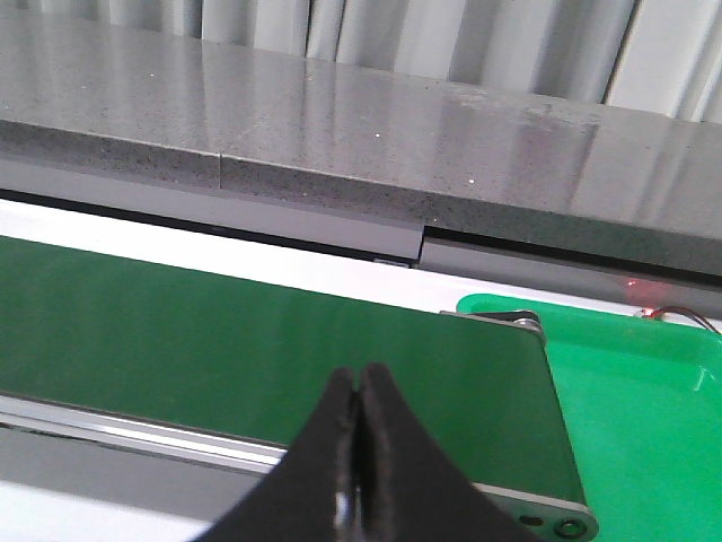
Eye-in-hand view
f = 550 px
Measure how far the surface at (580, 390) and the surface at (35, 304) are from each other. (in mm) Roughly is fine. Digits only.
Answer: 420
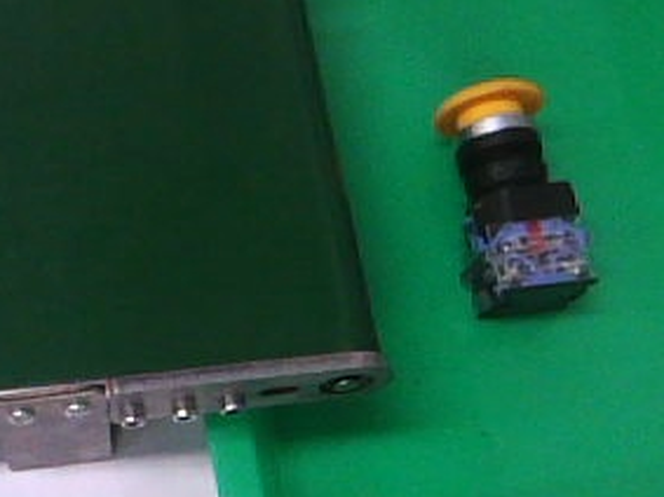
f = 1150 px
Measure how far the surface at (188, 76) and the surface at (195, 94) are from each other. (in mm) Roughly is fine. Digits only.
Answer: 7
